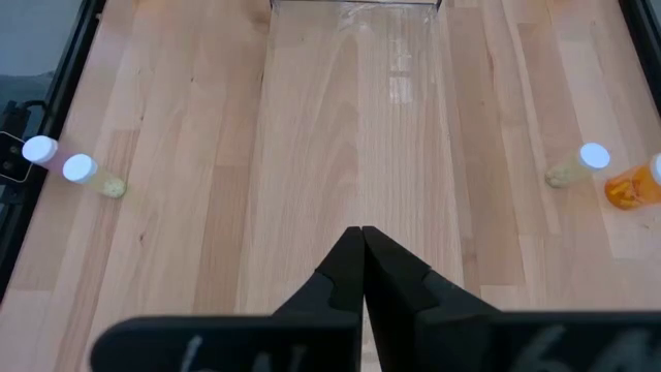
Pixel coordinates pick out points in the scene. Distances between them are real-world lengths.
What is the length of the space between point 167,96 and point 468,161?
365 millimetres

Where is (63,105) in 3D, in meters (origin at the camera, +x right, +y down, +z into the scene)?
(-0.324, -0.099, 0.407)

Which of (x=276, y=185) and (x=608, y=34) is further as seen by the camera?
(x=608, y=34)

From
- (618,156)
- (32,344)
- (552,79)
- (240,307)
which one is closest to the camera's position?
(240,307)

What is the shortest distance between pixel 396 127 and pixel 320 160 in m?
0.085

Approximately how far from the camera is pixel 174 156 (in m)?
0.383

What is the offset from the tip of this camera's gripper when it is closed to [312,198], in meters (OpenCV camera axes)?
(-0.026, -0.007, 0.209)

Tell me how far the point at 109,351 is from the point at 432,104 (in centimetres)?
36.1

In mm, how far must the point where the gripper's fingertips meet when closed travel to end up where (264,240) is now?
210

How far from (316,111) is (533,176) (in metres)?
0.252

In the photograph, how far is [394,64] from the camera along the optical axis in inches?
14.65

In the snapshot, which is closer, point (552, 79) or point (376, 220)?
point (376, 220)

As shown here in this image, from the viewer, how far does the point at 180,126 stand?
1.298 feet

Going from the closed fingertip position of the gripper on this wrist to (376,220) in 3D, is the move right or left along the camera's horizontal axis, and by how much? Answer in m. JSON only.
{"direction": "right", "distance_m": 0.033}

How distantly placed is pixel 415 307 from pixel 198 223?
334mm

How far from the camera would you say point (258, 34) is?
1.450 ft

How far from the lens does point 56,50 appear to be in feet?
1.411

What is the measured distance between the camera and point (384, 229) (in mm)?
308

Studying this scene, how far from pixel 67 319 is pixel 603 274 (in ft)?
1.758

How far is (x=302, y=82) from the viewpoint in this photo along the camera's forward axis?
364 millimetres

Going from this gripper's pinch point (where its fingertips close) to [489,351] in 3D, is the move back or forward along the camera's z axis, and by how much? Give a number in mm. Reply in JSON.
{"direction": "back", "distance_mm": 71}

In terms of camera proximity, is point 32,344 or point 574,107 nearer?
point 32,344

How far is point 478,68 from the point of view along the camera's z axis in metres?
0.424

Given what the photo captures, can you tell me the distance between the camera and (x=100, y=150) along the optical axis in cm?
38.6

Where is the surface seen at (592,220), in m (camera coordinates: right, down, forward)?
(0.283, 0.036, 0.358)

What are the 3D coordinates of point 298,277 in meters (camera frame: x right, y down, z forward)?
(-0.026, 0.079, 0.294)

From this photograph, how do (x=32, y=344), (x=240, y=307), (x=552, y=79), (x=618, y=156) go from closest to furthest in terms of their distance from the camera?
1. (x=240, y=307)
2. (x=32, y=344)
3. (x=618, y=156)
4. (x=552, y=79)
